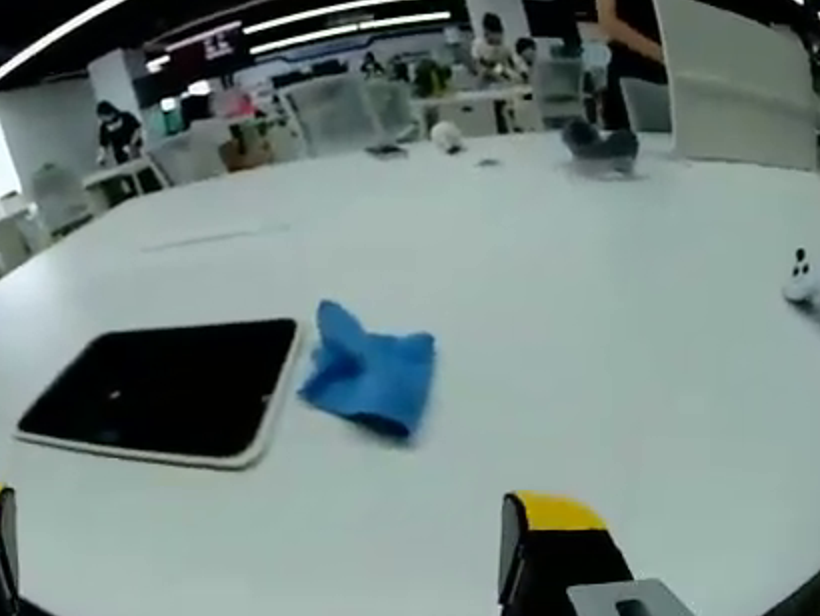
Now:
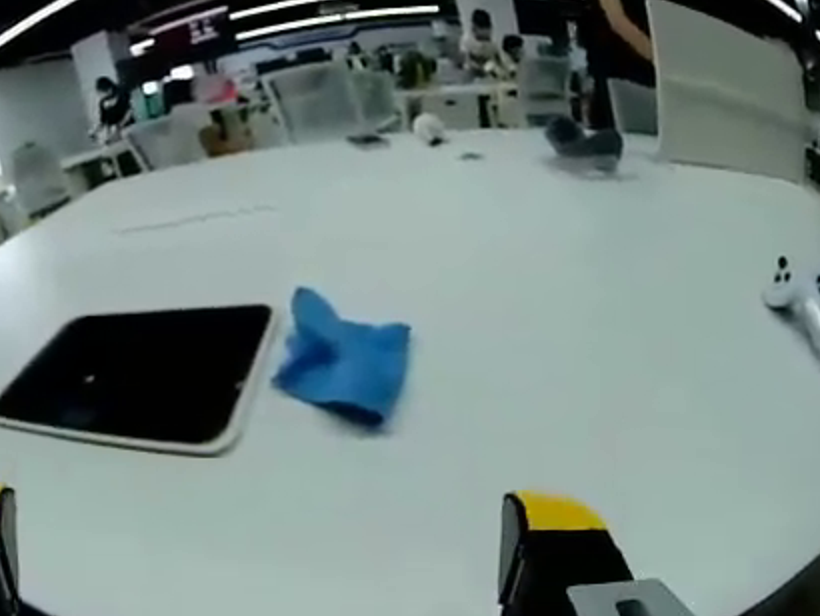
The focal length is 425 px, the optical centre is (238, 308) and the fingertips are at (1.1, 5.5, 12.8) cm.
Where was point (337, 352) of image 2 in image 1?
[363, 365]
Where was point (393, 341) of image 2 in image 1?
[417, 352]
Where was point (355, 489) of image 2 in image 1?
[381, 500]
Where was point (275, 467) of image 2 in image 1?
[301, 479]
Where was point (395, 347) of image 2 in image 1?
[420, 358]
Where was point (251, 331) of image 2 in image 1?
[276, 345]
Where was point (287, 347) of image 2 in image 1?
[312, 360]
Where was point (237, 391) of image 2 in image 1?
[263, 404]
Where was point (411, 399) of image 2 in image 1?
[436, 410]
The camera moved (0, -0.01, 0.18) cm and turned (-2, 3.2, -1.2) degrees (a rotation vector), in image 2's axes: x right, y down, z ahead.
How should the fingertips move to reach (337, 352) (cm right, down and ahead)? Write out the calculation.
Match in image 1: (363, 365)
Lens distortion: small
With the camera's turn undone = (363, 365) rotated by (2, -3.2, 1.2) degrees = (336, 352)
Parallax in x = 336 − 337 = -1 px, too small to triangulate
Depth ≈ 26.6 cm
Right of the camera ≈ 6.3 cm
Down from the camera ≈ 2.9 cm
Offset = (right, down, depth) − fingertips = (6.3, 2.9, 26.6) − (1.1, 5.5, 12.8) = (5.2, -2.6, 13.8) cm
If I closed now, would that point be between the fingertips? no
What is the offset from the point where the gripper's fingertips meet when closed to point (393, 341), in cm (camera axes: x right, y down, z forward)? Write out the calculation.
Match in image 1: (417, 352)
Lens distortion: small
With the camera's turn undone = (417, 352) rotated by (2, -3.2, 1.2) degrees = (388, 340)
Parallax in x = 388 − 393 = -5 px, too small to triangulate
Depth ≈ 26.9 cm
Right of the camera ≈ 10.3 cm
Down from the camera ≈ 2.2 cm
Offset = (right, down, depth) − fingertips = (10.3, 2.2, 26.9) − (1.1, 5.5, 12.8) = (9.2, -3.3, 14.1) cm
If I closed now, would that point be between the fingertips? no
